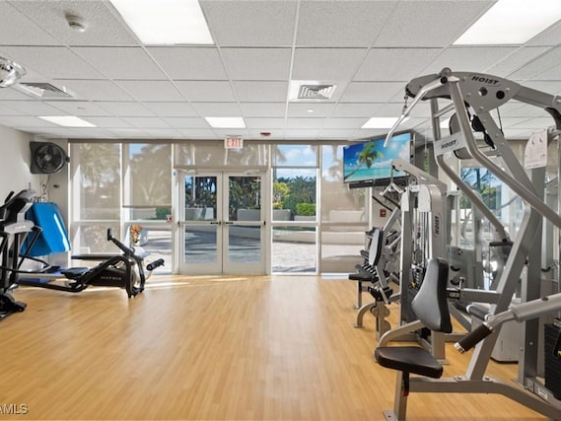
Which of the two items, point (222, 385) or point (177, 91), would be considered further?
point (177, 91)

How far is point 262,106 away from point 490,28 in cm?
263

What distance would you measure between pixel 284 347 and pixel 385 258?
1.57 meters

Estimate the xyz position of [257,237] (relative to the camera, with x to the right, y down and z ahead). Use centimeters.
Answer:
(-45, 52, 691)

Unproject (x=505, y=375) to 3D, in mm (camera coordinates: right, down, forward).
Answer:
(1811, 1329, 2871)

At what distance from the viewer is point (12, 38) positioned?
8.93 feet

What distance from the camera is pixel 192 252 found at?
6.89 m

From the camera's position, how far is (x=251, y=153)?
685 centimetres

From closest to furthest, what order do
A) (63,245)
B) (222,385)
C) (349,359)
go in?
(222,385)
(349,359)
(63,245)

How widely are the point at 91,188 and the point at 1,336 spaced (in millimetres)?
3762

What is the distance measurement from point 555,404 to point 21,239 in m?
5.49

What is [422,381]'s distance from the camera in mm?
2202

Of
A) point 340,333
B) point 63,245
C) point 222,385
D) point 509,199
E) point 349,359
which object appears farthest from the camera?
point 63,245

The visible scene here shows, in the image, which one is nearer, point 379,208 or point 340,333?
point 340,333

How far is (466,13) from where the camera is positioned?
239 centimetres

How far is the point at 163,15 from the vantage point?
2.43m

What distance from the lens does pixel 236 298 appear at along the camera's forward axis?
199 inches

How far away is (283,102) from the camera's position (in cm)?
434

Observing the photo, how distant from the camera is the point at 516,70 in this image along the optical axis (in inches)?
133

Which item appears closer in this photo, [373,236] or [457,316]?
[457,316]

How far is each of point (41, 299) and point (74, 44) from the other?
12.5 ft

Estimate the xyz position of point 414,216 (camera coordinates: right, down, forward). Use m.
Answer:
(1.39, 0.06, 3.68)

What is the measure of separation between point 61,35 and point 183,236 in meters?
4.60
